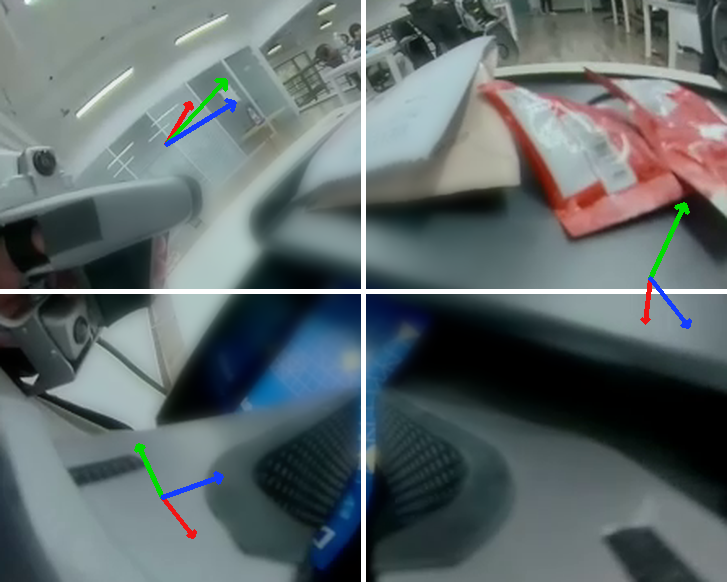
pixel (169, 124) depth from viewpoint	332.2 cm
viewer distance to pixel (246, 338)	12.3 cm
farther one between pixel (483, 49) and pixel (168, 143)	pixel (168, 143)
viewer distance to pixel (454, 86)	6.4 cm
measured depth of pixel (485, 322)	5.2 cm
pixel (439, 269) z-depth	6.0 cm
